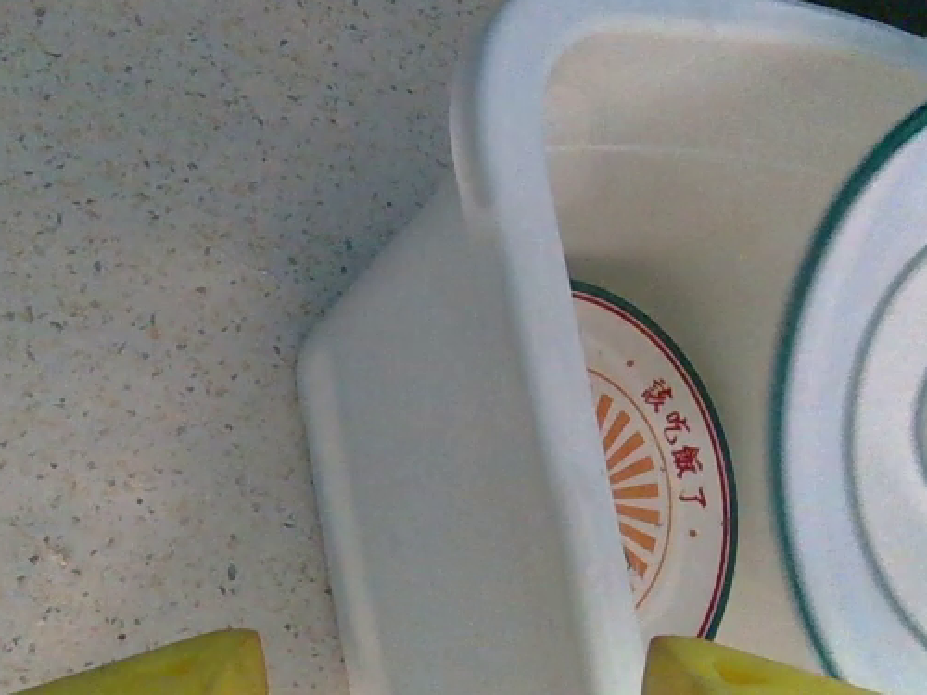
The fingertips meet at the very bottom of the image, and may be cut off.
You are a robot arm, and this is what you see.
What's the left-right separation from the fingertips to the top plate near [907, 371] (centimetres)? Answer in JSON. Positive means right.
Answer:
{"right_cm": 10.1}
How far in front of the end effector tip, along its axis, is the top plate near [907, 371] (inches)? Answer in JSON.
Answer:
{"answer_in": 3.1}
